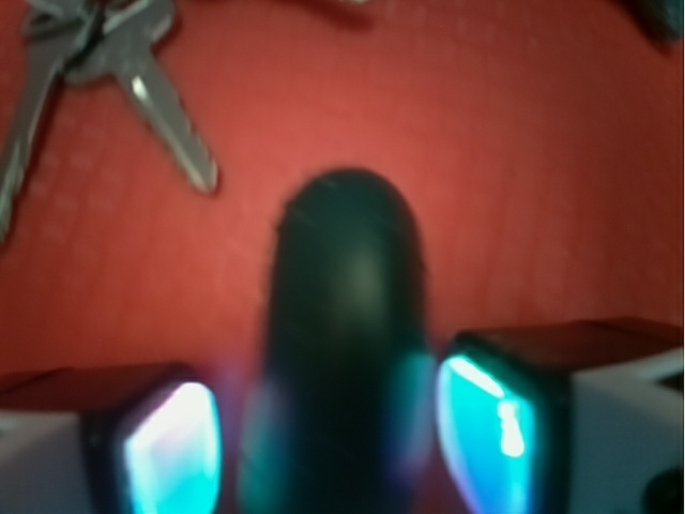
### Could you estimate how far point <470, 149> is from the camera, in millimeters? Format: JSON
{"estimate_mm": 96}

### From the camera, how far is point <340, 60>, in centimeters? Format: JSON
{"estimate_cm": 9.8}

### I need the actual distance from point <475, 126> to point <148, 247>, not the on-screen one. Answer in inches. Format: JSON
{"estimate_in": 3.8}

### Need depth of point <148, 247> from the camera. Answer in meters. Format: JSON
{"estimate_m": 0.093}

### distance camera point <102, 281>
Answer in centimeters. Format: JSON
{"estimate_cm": 9.2}

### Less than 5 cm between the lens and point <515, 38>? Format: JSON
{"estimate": false}

